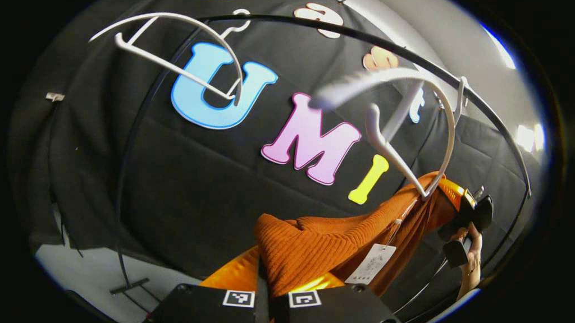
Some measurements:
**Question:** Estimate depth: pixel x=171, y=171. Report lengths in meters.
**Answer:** 0.541 m

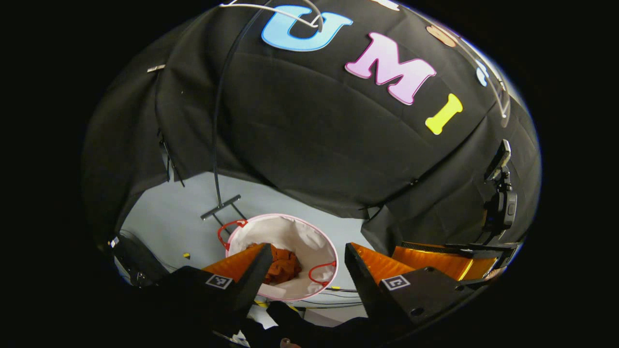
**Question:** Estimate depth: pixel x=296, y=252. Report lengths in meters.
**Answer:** 0.694 m

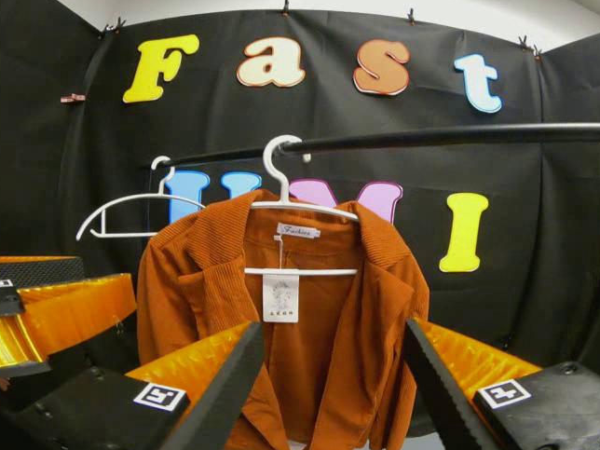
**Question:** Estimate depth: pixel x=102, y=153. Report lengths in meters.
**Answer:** 0.868 m

